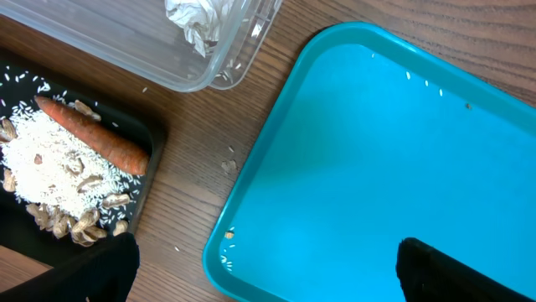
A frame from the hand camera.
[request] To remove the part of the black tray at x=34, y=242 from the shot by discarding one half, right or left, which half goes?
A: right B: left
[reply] B: left
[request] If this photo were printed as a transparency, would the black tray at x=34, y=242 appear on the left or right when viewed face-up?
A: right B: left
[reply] B: left
